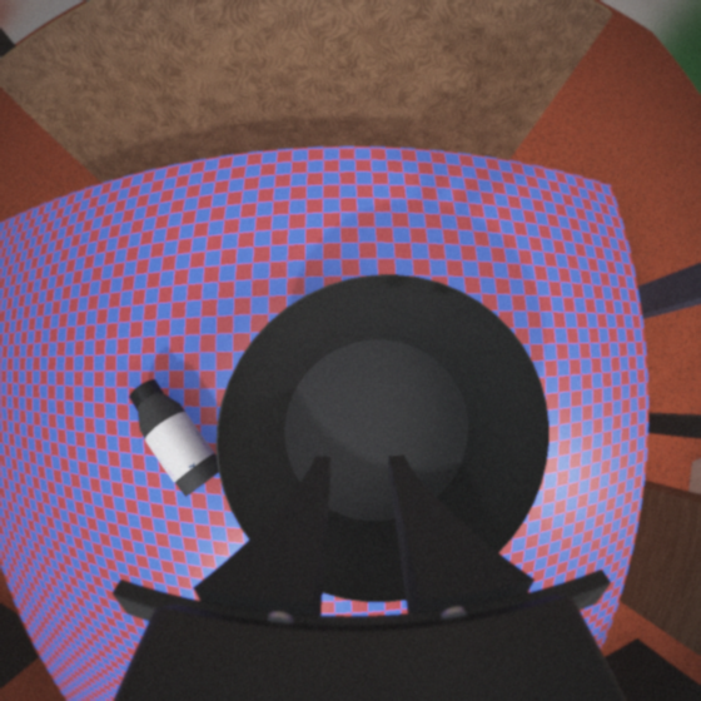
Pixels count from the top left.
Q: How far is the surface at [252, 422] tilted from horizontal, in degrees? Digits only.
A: 70
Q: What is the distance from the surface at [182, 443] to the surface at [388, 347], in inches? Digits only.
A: 7.3
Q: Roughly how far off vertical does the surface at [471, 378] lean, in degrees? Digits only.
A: 23
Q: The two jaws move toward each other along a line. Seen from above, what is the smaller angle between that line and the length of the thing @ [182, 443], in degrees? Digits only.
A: 52
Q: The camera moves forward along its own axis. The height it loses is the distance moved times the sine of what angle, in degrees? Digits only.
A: 84
